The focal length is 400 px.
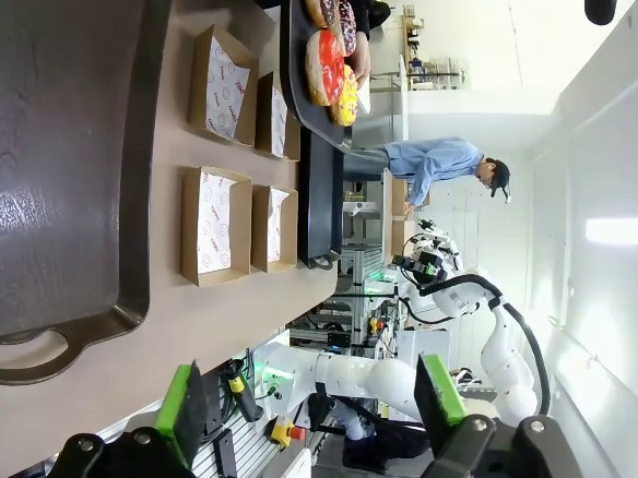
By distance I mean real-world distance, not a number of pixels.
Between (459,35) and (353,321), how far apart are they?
3.736m

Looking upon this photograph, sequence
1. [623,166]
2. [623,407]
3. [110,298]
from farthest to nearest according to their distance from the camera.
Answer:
[623,166], [623,407], [110,298]

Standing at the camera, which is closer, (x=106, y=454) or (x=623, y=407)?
(x=106, y=454)

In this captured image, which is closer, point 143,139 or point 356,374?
point 143,139

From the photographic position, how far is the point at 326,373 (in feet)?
3.197

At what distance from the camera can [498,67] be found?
3.988 metres

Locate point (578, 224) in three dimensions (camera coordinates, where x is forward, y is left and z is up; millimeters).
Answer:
(3141, -2420, 137)

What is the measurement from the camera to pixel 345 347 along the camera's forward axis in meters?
2.505

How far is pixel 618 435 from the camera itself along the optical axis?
1.902 metres

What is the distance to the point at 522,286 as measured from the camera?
431.0 centimetres

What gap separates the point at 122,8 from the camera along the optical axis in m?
0.322

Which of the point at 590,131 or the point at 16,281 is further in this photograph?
the point at 590,131

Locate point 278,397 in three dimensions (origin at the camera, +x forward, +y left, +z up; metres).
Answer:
(1.001, 0.110, -0.427)

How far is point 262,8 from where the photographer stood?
2.065ft

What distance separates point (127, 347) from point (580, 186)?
3.837 metres

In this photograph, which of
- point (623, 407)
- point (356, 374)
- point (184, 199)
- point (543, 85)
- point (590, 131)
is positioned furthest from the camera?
point (543, 85)

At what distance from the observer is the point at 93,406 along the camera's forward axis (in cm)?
31.4

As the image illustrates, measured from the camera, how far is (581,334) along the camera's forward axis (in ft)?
9.591

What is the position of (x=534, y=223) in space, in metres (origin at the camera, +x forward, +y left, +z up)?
(4.247, -2.578, 0.189)

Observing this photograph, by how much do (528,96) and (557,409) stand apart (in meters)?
3.358

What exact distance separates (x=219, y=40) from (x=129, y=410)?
18.89 inches

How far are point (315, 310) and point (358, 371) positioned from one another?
168.6cm

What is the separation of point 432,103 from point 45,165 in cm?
439.4
